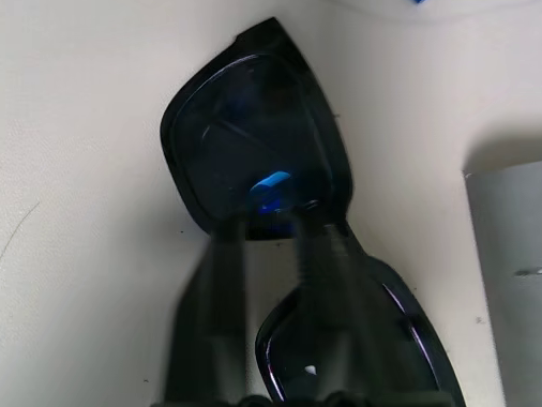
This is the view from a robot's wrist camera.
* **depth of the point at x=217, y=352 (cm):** 8.1
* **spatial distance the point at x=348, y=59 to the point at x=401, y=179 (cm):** 4.7
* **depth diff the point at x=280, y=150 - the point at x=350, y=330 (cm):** 4.4
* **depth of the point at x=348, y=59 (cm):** 15.4
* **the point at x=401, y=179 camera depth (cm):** 15.2
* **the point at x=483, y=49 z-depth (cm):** 16.4
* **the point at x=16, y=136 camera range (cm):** 13.1
